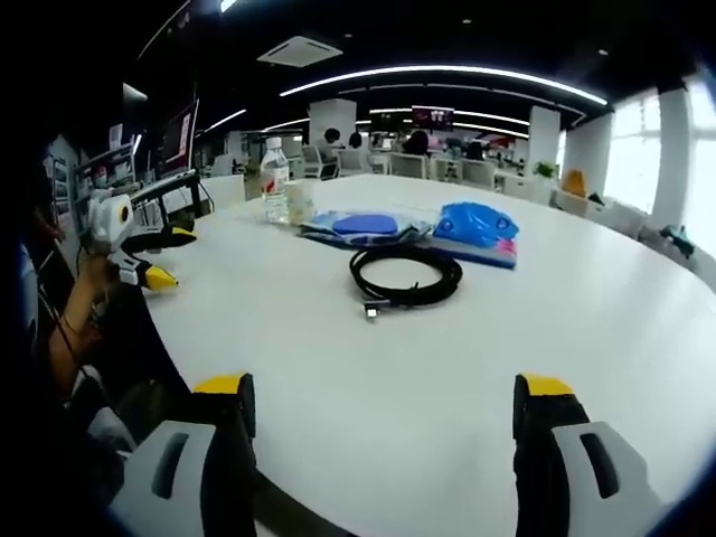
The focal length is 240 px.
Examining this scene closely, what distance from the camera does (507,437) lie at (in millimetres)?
109

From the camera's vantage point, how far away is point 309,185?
40.1cm

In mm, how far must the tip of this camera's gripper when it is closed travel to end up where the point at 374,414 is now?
39

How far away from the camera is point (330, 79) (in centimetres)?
372.5

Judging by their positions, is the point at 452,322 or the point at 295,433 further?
the point at 452,322

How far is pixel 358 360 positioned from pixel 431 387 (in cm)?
5.8

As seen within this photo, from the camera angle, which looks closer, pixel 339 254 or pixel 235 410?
pixel 235 410

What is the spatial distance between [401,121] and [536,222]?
13.084ft

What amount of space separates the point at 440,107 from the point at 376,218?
12.437 feet

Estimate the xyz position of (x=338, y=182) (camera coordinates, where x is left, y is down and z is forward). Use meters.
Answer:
(0.141, -0.336, 0.843)

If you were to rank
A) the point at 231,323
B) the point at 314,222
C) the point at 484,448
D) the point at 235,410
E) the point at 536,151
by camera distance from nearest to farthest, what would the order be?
the point at 235,410 → the point at 484,448 → the point at 231,323 → the point at 314,222 → the point at 536,151

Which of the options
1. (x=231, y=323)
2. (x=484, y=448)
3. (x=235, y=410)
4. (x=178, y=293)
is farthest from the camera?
(x=178, y=293)

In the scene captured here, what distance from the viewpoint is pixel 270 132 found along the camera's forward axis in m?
4.348

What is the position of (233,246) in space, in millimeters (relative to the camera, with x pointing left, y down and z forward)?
(236, -42, 339)

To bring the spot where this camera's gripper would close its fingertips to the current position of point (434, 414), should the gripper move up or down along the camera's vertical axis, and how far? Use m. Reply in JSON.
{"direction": "down", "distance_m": 0.039}

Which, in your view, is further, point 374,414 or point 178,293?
point 178,293

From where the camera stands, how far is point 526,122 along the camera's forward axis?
388.5 cm

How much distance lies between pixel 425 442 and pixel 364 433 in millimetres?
38

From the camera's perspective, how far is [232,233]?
0.392 metres

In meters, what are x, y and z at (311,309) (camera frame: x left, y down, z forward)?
(0.062, 0.036, 0.222)

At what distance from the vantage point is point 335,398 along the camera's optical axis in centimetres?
14.2

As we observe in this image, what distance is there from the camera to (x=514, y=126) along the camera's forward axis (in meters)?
4.082

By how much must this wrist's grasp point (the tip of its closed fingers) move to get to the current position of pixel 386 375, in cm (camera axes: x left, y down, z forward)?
(0.4, 2.0, 3.3)

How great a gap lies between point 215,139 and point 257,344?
583.9 cm

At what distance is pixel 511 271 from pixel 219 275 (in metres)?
0.404

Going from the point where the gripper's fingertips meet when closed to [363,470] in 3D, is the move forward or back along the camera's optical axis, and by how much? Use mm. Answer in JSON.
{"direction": "back", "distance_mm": 29}

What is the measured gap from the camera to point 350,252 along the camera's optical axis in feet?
1.085
